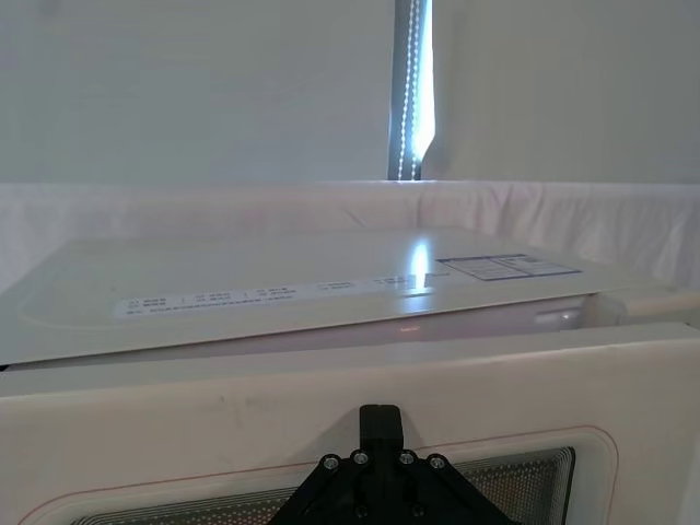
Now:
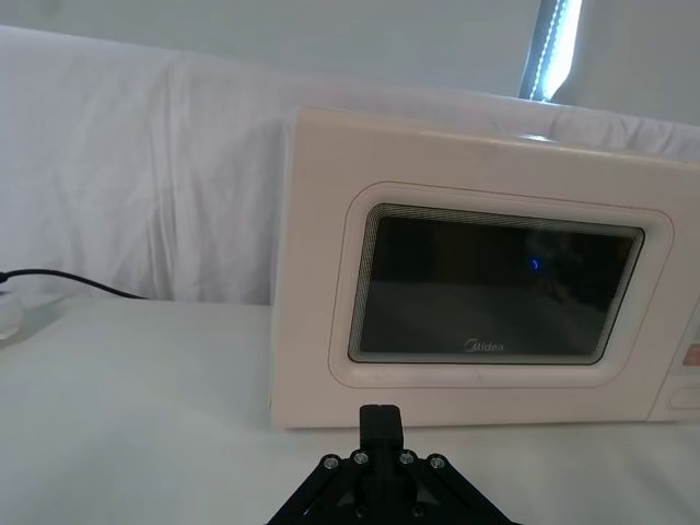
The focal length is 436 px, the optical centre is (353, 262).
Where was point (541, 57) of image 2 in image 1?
[403, 121]
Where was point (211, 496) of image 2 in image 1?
out of view
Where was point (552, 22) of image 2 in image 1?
[408, 85]
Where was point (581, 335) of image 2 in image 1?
out of view
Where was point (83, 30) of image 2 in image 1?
out of view
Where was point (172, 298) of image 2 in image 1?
out of view
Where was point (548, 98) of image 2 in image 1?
[419, 162]
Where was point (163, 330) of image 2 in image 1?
out of view
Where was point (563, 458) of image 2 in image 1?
out of view
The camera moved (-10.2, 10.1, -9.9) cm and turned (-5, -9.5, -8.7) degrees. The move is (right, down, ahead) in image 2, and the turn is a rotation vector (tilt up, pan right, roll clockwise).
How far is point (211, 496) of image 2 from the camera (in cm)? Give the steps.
In image 1: out of view, so can't triangulate
Estimated depth ≈ 28.4 cm
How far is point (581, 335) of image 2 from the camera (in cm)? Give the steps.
In image 1: out of view, so can't triangulate
Estimated depth ≈ 36.3 cm
